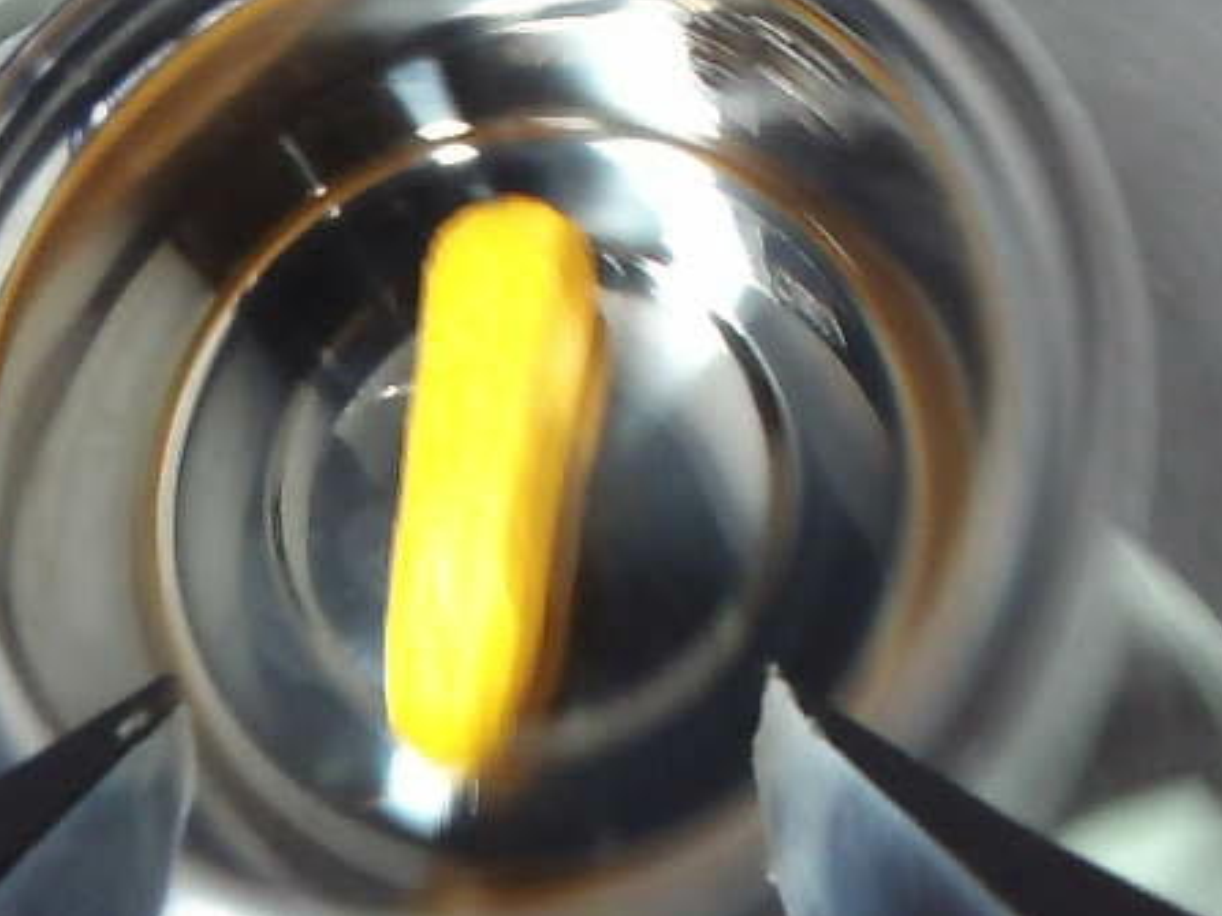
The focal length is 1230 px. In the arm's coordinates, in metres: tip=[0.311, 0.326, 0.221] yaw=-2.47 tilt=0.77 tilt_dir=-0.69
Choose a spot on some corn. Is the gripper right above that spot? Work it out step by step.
Corn: at (496, 488)
Going straight down, the gripper lands at: (618, 855)
Error right in the picture ≈ -0.017 m
Error up in the picture ≈ 0.069 m
Picture right, in the arm's axes = (cos(yaw), sin(yaw)) = (cos(-2.47), sin(-2.47)) = (-0.783, -0.622)
Picture up, in the arm's axes = (-sin(yaw), cos(yaw)) = (0.622, -0.783)
Move = error right * picture right + error up * picture up = -0.017 * (-0.783, -0.622) + 0.069 * (0.622, -0.783) = (0.056, -0.043) m
Target = tip + move = (0.311, 0.326) + (0.056, -0.043) = (0.367, 0.283) m
Distance to move = sqrt(0.056^2 + (-0.043)^2) = 0.071 m
Lined up (within 0.02 m)? 0.071 >= 0.02, so no
